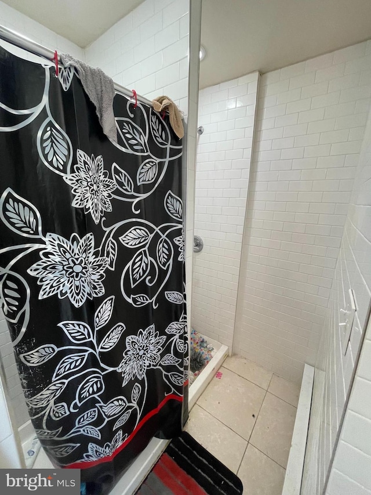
Query: Which of the shower base at (153, 445) and the tan washcloth on rod at (172, 114) is at the front, depth-wise?
Result: tan washcloth on rod
Query: How far is the shower base at (153, 445) located from the tan washcloth on rod at (172, 114) in cm? Digits only.
Result: 153.5
